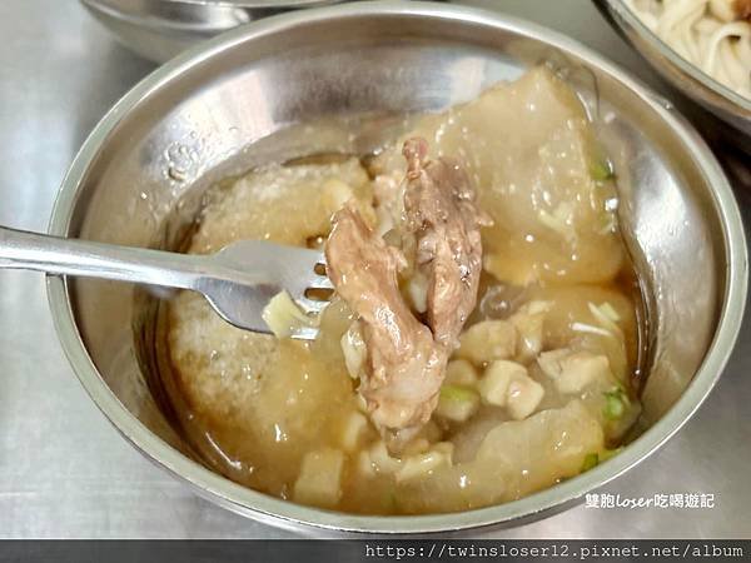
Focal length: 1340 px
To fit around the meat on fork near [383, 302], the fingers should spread 0.031 m.
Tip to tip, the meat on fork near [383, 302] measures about 0.060 m.
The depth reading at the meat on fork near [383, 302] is 0.276 m.
